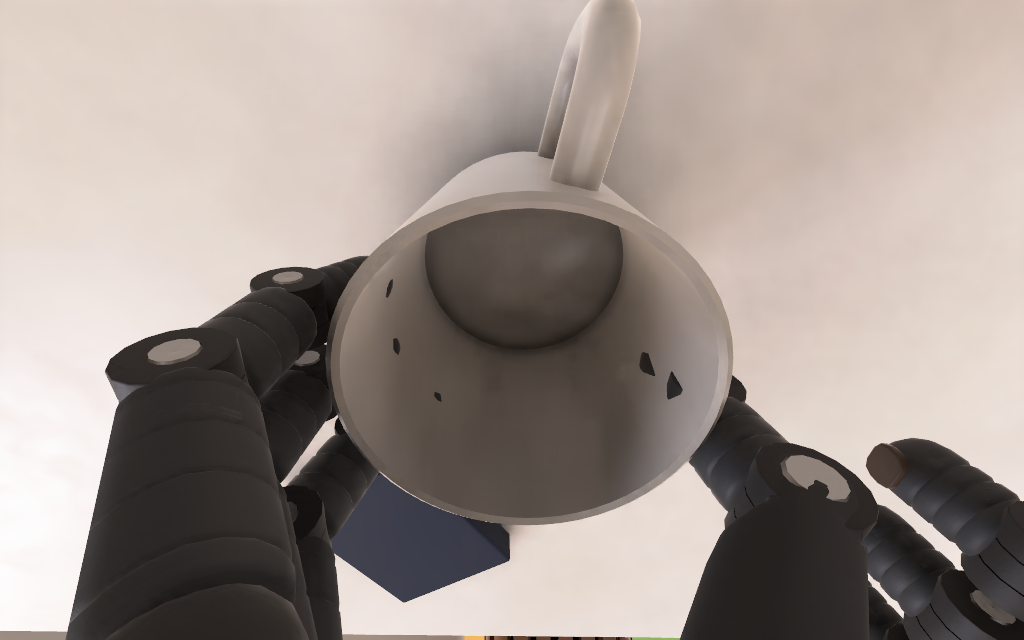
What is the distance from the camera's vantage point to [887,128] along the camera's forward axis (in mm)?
170

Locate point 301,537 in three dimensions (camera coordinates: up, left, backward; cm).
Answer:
(-4.7, 4.6, -9.0)

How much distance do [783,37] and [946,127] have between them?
3.30 inches

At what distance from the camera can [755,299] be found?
206 mm

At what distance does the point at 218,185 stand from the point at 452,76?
10.9cm

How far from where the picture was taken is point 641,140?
0.557ft

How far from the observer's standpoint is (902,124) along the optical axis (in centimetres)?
17.0

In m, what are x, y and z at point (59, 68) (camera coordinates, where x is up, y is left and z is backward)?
(0.093, 0.168, -0.153)

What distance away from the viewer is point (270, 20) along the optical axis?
0.485 feet

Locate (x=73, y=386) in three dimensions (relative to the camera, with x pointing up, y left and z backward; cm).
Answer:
(-3.6, 23.5, -22.1)

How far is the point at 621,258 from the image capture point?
166 millimetres

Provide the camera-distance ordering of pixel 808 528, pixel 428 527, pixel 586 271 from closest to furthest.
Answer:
pixel 808 528 → pixel 586 271 → pixel 428 527

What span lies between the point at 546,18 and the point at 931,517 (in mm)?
182

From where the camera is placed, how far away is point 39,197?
0.573 feet

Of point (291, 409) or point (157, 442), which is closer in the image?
point (157, 442)

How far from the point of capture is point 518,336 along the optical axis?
183mm

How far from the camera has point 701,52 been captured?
0.511 feet

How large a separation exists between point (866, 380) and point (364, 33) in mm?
300

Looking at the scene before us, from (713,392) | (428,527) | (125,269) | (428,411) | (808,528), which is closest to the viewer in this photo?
(808,528)

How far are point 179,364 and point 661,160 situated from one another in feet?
0.574

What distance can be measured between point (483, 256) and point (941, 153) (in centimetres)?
19.9

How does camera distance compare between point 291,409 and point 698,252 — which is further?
point 698,252

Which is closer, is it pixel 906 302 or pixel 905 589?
pixel 905 589
